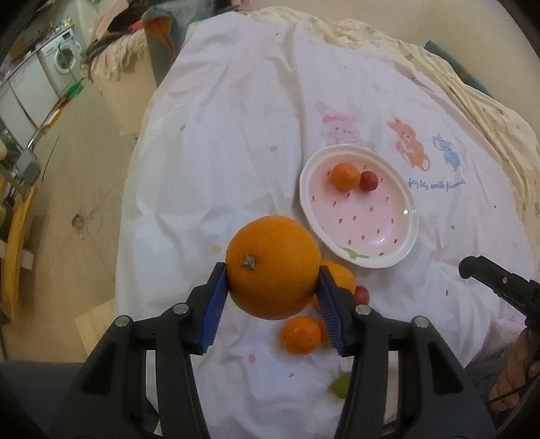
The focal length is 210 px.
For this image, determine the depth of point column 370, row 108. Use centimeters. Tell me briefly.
Approximately 39.2 cm.
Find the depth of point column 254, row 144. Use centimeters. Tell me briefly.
Looks like 29.4 cm.
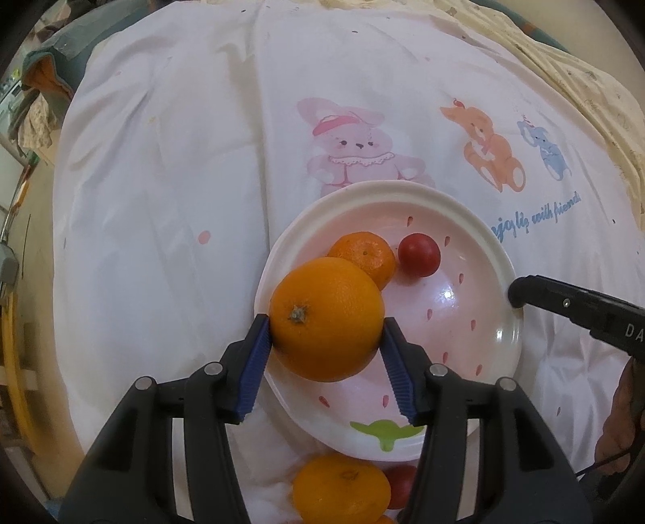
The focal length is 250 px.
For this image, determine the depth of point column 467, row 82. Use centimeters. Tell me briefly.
Approximately 27.3 cm.
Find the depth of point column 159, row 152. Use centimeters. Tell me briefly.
Looks like 18.2 cm.
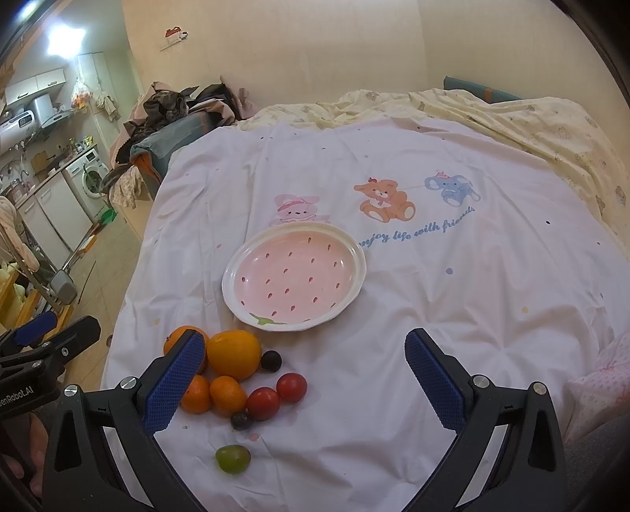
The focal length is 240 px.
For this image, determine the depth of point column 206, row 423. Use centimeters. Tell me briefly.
Approximately 19.8 cm.
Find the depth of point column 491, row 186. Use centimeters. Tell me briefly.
Looks like 39.0 cm.
